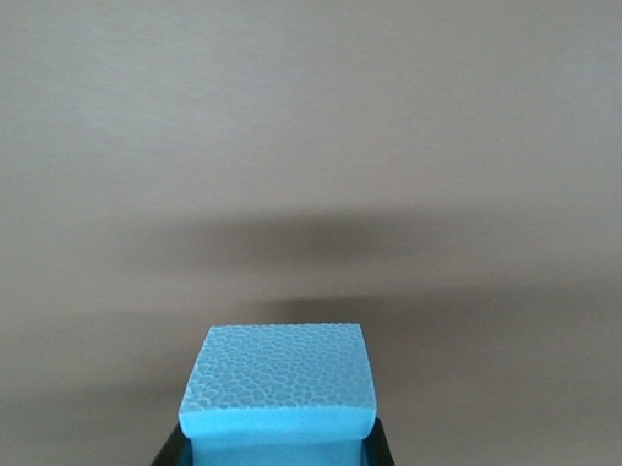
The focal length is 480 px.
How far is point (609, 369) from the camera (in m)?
0.319
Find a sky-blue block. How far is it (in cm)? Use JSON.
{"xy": [277, 415], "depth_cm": 13.6}
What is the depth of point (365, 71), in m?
0.259
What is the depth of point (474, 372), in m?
0.308
